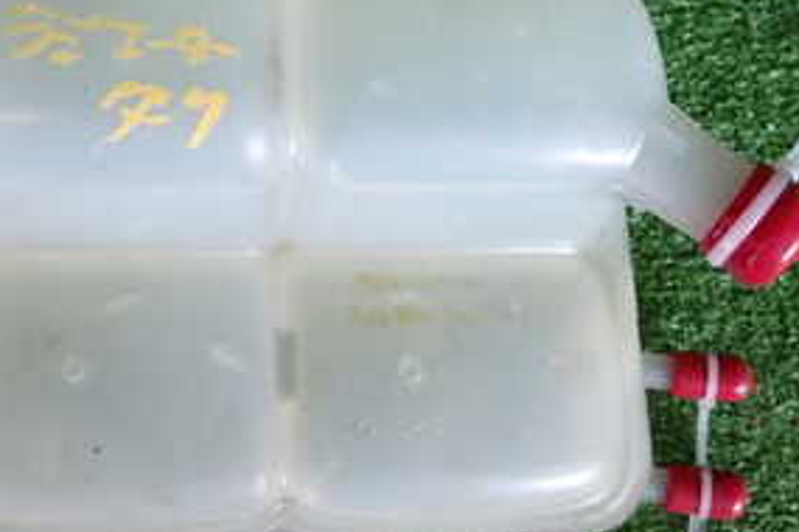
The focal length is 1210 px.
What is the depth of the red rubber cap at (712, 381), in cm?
38.0
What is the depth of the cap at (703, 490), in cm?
37.2
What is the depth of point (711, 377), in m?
0.372
